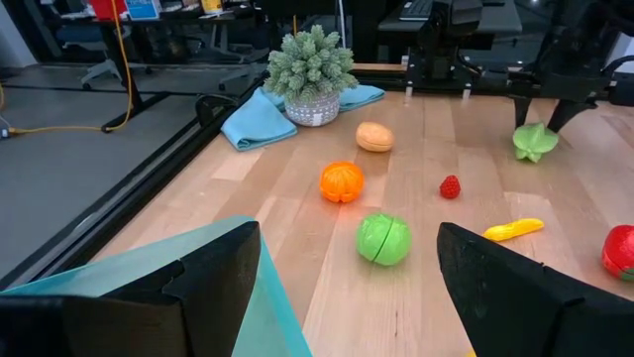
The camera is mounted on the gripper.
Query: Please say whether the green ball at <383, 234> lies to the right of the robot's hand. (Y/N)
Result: Y
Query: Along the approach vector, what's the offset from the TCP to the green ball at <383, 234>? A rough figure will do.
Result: 6 inches
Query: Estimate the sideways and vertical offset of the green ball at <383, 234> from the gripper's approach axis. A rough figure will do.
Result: right 2 inches, then down 3 inches
